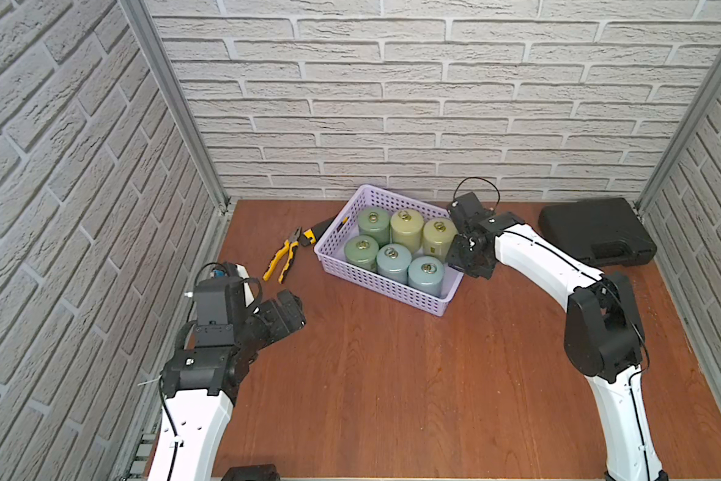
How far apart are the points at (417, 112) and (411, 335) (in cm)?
52.1
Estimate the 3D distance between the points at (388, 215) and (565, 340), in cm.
56.6
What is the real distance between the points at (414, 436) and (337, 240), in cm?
49.3
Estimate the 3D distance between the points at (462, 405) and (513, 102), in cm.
68.4
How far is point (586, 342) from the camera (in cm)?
58.1
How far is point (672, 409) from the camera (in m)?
0.88
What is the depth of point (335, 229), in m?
1.07
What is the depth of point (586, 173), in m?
1.20
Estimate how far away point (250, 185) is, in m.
1.23
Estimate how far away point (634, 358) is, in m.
0.61
